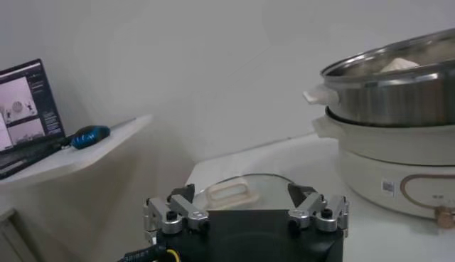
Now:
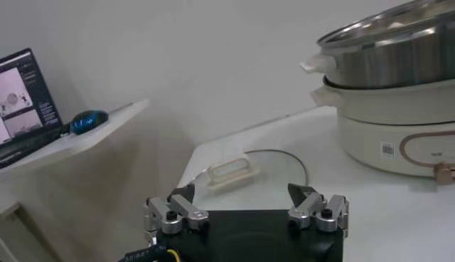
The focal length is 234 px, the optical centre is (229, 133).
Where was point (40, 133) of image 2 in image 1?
[42, 142]
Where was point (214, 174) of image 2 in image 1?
[211, 197]
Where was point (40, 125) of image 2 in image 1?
[43, 134]
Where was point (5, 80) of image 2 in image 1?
[12, 89]
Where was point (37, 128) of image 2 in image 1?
[39, 137]
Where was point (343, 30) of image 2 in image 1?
[347, 61]
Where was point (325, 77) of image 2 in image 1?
[328, 107]
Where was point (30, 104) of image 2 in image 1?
[35, 113]
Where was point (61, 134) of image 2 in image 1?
[62, 146]
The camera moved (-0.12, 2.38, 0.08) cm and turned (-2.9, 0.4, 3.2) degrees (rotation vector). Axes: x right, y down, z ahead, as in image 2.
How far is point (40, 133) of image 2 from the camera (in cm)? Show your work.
Match in image 1: (42, 142)
Lens distortion: small
Without the rotation = (42, 142) rotated by (2.9, -0.4, -3.2) degrees = (40, 141)
Disparity in y = 141 - 133 = 8 px, too small to triangulate
Depth ≈ 73.3 cm
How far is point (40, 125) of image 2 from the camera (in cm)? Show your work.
Match in image 1: (43, 134)
Lens distortion: small
Without the rotation = (43, 134) rotated by (2.9, -0.4, -3.2) degrees = (40, 133)
Disparity in y = 133 - 125 = 8 px, too small to triangulate
Depth ≈ 73.0 cm
